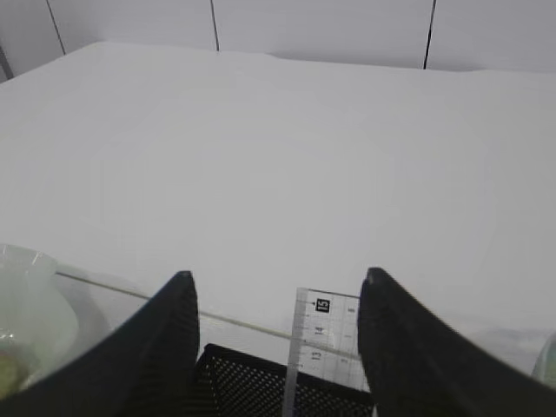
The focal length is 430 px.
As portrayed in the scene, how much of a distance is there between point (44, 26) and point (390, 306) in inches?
44.10

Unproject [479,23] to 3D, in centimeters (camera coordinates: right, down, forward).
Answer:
(30.7, -25.9, 65.9)

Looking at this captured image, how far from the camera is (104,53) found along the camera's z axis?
2.878 ft

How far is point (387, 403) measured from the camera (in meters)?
0.097

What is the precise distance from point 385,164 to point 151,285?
11.12 inches

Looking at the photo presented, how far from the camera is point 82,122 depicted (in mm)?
615

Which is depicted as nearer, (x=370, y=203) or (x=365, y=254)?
(x=365, y=254)

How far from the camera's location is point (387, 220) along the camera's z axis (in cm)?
40.7

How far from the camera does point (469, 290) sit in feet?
1.096

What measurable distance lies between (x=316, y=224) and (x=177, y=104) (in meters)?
0.350

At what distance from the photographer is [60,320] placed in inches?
10.82

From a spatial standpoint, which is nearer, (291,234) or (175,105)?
(291,234)

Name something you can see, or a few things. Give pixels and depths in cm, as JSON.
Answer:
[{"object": "ruler", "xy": [323, 339], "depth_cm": 15.9}]

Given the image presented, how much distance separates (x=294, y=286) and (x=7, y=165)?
406mm

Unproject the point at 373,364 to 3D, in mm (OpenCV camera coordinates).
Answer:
(23, 42, 106)

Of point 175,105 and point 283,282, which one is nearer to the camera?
point 283,282

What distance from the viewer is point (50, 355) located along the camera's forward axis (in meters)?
0.274

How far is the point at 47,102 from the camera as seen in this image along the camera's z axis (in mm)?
682
